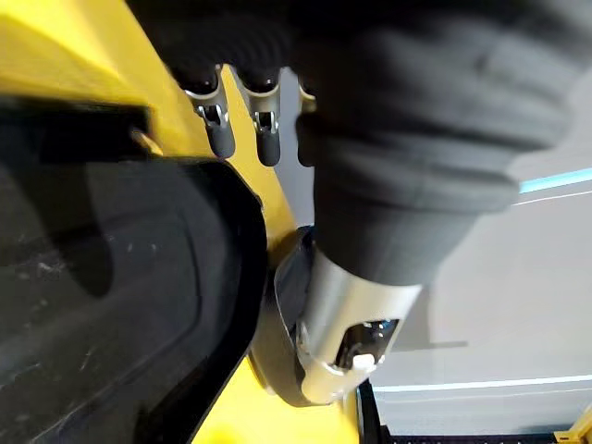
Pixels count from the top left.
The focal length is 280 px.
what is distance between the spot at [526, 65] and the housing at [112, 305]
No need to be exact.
0.21 m
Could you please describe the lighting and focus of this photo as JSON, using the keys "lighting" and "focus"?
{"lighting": "bright, with some dark shadowed areas", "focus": "soft, with the nearest parts blurred"}
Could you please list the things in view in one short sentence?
In view are black and silver robotic fingers, a black tray-like object, a bright yellow surface and a pale grey surface with light lines.
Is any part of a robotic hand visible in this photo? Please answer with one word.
Yes
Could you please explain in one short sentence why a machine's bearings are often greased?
Grease reduces friction and wear between the moving parts and helps to keep out dirt and moisture.
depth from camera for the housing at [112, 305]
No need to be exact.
0.16 m
